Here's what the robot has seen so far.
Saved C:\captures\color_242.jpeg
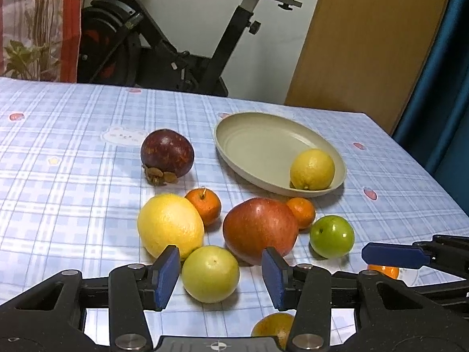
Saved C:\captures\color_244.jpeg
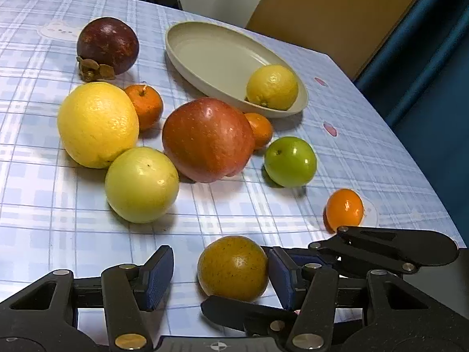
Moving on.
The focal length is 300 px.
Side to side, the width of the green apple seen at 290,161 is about 4.9 centimeters.
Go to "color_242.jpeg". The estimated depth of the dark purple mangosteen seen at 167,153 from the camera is 30.9 centimeters.
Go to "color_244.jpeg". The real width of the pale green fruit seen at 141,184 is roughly 4.6 centimeters.
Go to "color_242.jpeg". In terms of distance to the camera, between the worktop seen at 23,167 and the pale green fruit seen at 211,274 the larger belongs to the worktop.
